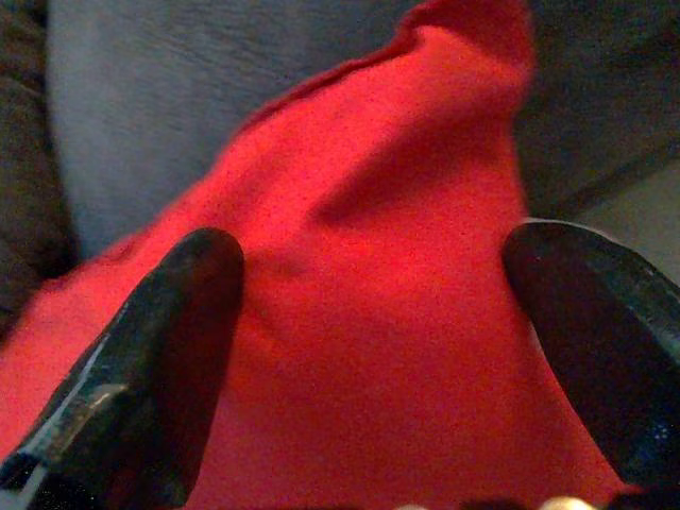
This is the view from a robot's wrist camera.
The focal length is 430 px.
Of the surface at (x=340, y=454) and the surface at (x=583, y=317), which one is farther from the camera? Reply in plain English. Out of the surface at (x=583, y=317) and the surface at (x=340, y=454), the one further from the camera is the surface at (x=340, y=454).
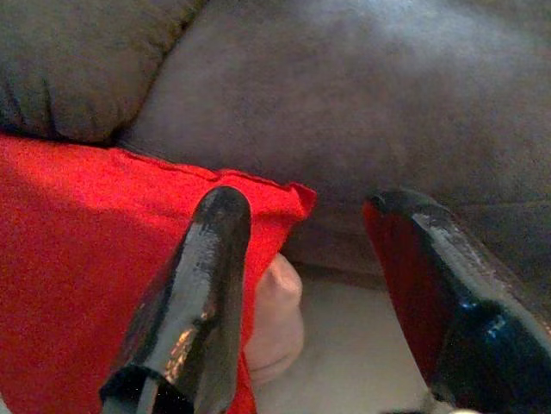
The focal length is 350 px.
Of the surface at (x=319, y=122) and the surface at (x=256, y=192), which one is farther from the camera? Reply in plain English. Out of the surface at (x=256, y=192) and the surface at (x=319, y=122), the one further from the camera is the surface at (x=319, y=122).
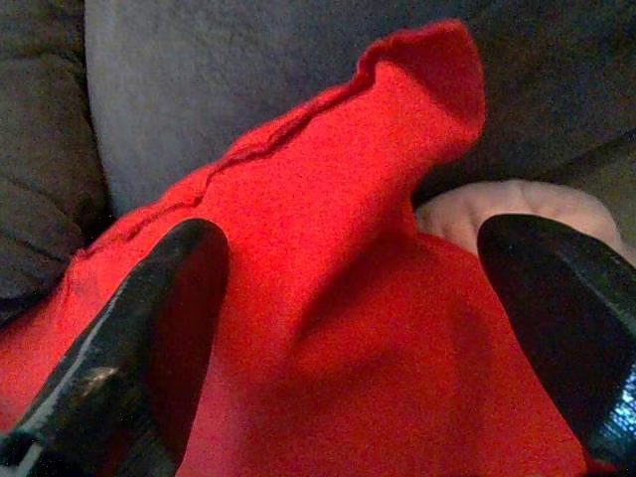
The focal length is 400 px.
Of the surface at (x=611, y=409) and the surface at (x=477, y=395), which one is farther from the camera? Reply in plain English. Out of the surface at (x=477, y=395) and the surface at (x=611, y=409), the one further from the camera is the surface at (x=477, y=395).
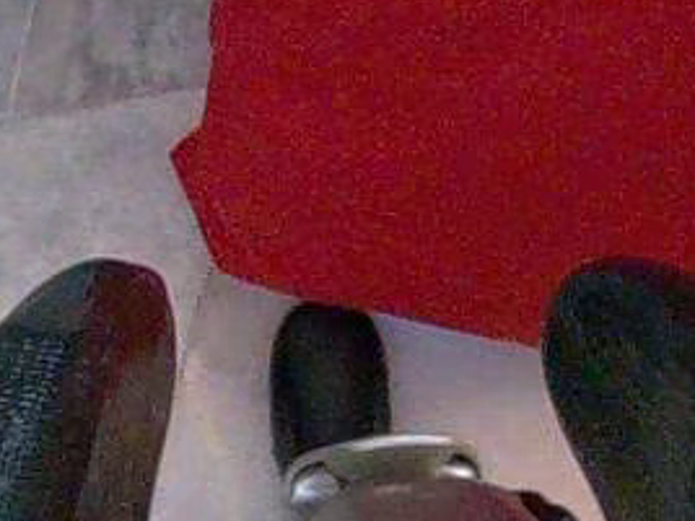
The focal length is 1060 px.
Of the surface at (x=392, y=504) and the surface at (x=110, y=55), which one is farther from the camera? Reply in plain English. Out of the surface at (x=110, y=55) and the surface at (x=392, y=504), the one further from the camera is the surface at (x=110, y=55).
